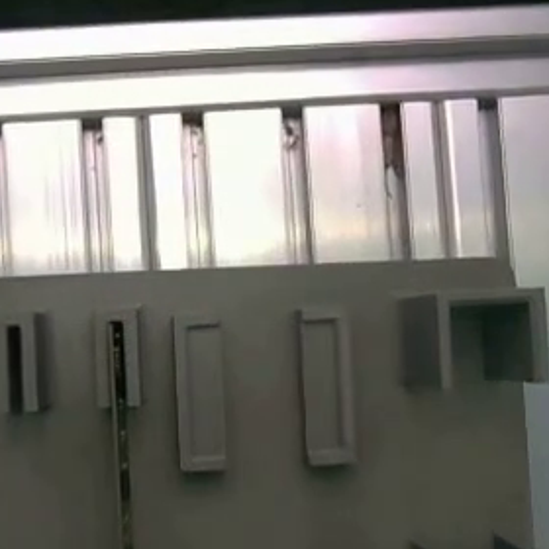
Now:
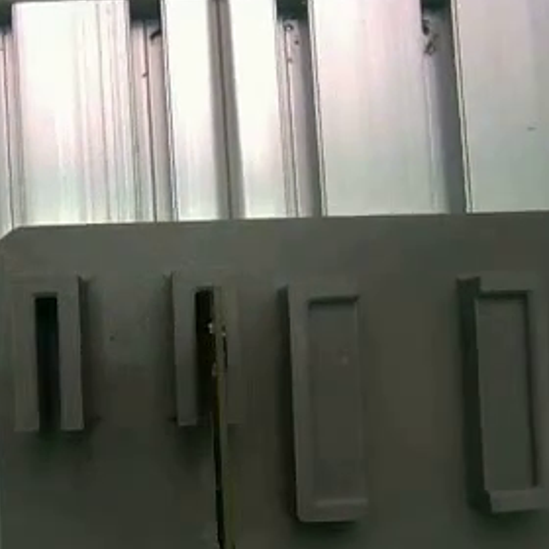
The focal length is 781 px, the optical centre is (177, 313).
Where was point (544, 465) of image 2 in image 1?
[346, 434]
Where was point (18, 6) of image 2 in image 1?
[6, 125]
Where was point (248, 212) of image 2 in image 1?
[158, 264]
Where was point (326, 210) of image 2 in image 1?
[211, 262]
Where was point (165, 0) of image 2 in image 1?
[105, 120]
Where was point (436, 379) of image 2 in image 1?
[280, 377]
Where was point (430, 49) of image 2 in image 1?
[293, 146]
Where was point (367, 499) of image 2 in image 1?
[229, 455]
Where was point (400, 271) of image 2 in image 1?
[257, 305]
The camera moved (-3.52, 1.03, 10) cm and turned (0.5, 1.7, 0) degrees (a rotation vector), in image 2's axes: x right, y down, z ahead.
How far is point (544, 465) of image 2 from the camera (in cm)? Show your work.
Same point in image 1: (346, 434)
Lens distortion: small
With the camera's turn undone = (346, 434) rotated by (-0.5, -1.7, 0) degrees = (322, 440)
Disparity in x = 322 - 544 = -222 px
Pixels from centre = 322 - 177 = 145 px
Depth = (focal length · move right - pixels from centre · move ahead) / disparity = (781 · (-3.52) - 145 · 10) / (-222) = (-2749.12 - 1450) / (-222) = -4199.12 / (-222) = 18.9 cm
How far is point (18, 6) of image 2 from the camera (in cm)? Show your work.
Same point in image 1: (6, 125)
Lens distortion: small
With the camera's turn undone = (6, 125) rotated by (-0.5, -1.7, 0) degrees = (-18, 131)
Disparity in y = 131 - 6 = 125 px
Pixels from centre = 131 - 313 = -182 px
Depth = (focal length · move down - pixels from centre · move ahead) / disparity = (781 · 1.03 - (-182) · 10) / 125 = (804.43 - (-1820)) / 125 = 2624.43 / 125 = 21.0 cm
